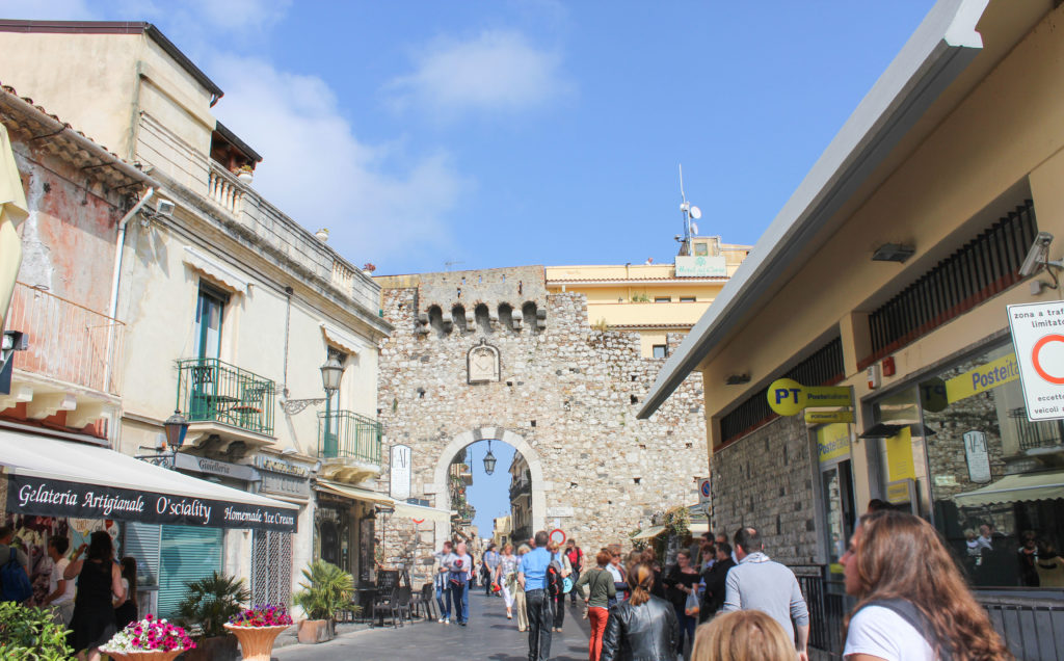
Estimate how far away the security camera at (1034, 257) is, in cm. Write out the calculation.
Opposite edges: (1047, 232), (1025, 277)
Actual size ≈ 31.1 cm
Size in pixels = √((1047 - 1025)² + (277 - 232)²) = 50 px
Focal length ≈ 840 px
Depth = focal length × actual size / size in pixels = 840 × 31.1 / 50 = 522.5 cm
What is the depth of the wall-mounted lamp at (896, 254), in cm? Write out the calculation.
Opposite edges: (874, 251), (914, 254)
Actual size ≈ 33.7 cm
Size in pixels = √((914 - 874)² + (254 - 251)²) = 40 px
Depth = focal length × actual size / size in pixels = 840 × 33.7 / 40 = 707.7 cm
